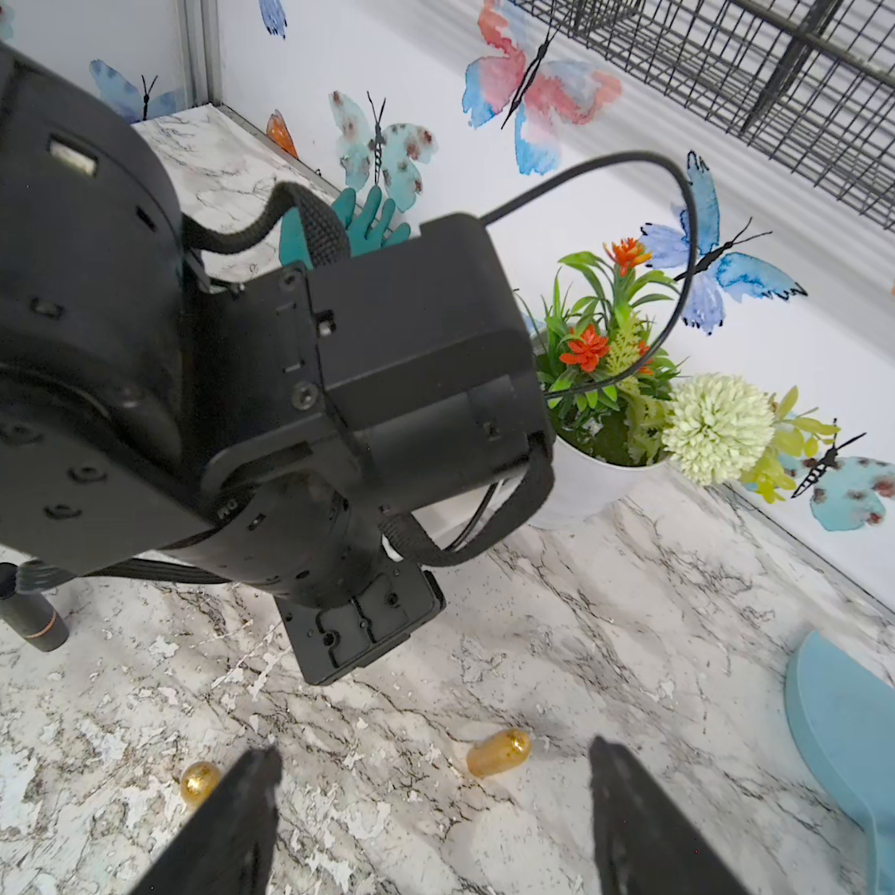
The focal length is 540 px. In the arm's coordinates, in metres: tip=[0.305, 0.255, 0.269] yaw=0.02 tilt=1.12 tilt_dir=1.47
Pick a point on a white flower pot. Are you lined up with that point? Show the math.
White flower pot: at (587, 487)
Spot straight below the gripper: (309, 862)
Gap right in the image ≈ 0.159 m
Gap up in the image ≈ 0.200 m
Image right, in the arm's axes = (cos(yaw), sin(yaw)) = (cos(0.02), sin(0.02)) = (1.000, 0.020)
Image up, in the arm's axes = (-sin(yaw), cos(yaw)) = (-0.020, 1.000)
Move = gap right × image right + gap up × image up = 0.159 × (1.000, 0.020) + 0.200 × (-0.020, 1.000) = (0.155, 0.203) m
New position = tip + move = (0.305, 0.255) + (0.155, 0.203) = (0.460, 0.458) m
Length of the move = √(0.155² + 0.203²) = 0.255 m
Lined up (within 0.02 m)? 0.255 ≥ 0.02, so no
